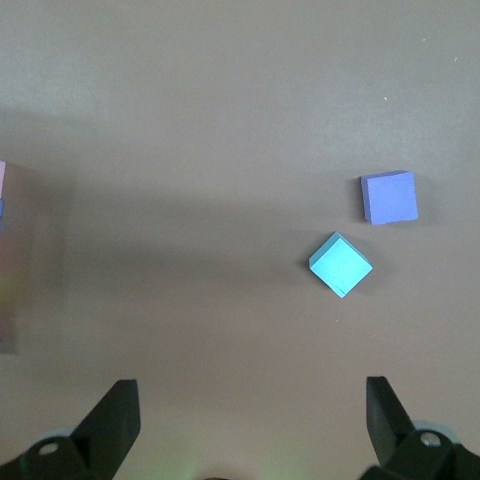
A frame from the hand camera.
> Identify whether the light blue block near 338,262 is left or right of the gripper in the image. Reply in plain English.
From what I can see, right.
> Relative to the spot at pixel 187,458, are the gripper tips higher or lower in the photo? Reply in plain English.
In the photo, the gripper tips appear higher than the spot at pixel 187,458.
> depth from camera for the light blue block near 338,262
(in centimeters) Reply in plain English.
It's 51.6 centimetres away.
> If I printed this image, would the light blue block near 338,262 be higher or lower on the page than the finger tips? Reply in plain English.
In the image, the light blue block near 338,262 appears higher than the finger tips.
